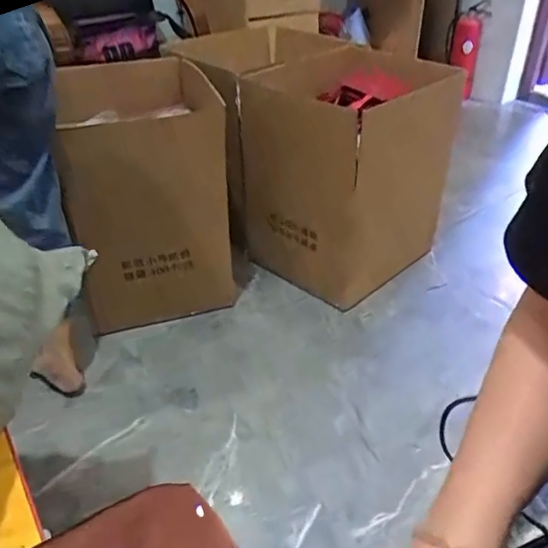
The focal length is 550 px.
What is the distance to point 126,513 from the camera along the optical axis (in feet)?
1.530

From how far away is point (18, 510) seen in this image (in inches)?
20.60

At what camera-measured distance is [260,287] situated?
158.1 centimetres

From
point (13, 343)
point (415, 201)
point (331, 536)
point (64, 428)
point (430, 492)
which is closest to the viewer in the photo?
point (13, 343)

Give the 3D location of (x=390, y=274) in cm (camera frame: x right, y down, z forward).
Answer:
(36.9, 0.1, 174.5)

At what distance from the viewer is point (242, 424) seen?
1.250 meters

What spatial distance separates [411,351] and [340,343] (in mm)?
181

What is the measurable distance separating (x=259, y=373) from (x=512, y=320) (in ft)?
3.200

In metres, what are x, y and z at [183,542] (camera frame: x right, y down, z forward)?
(-0.073, 0.219, 0.448)

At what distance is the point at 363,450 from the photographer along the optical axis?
4.010ft

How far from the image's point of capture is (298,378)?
1341 millimetres

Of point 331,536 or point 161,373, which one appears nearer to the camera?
point 331,536

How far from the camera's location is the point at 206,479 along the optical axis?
3.664 feet

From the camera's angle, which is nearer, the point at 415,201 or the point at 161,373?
the point at 161,373

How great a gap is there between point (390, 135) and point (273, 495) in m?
0.868

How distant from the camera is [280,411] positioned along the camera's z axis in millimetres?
1274

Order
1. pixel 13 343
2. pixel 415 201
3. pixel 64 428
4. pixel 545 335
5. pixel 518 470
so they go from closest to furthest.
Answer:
1. pixel 518 470
2. pixel 545 335
3. pixel 13 343
4. pixel 64 428
5. pixel 415 201

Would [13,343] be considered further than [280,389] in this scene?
No

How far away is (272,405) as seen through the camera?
1.288m

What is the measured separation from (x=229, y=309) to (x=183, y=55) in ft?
2.171

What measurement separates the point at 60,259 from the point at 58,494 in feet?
2.018

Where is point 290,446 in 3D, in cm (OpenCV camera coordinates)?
(3.7, 37.8, 120.9)

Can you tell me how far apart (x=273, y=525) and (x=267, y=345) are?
0.481 m
